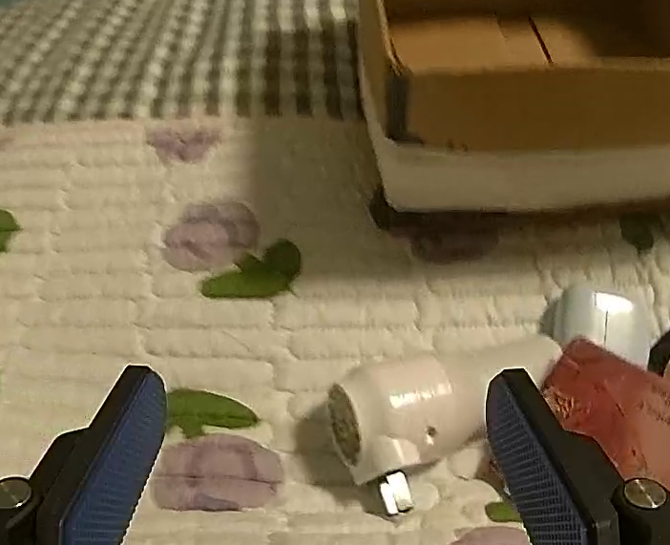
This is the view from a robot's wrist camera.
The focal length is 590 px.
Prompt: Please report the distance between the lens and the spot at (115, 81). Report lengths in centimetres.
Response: Estimated at 35cm.

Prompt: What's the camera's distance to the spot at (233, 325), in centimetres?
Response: It's about 25cm away.

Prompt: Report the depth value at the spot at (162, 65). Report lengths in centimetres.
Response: 36cm from the camera.

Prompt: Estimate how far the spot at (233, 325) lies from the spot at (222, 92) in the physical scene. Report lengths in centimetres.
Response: It's about 16cm.

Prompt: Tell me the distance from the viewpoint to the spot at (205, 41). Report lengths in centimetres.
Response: Maybe 37cm.

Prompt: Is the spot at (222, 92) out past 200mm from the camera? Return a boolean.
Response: True

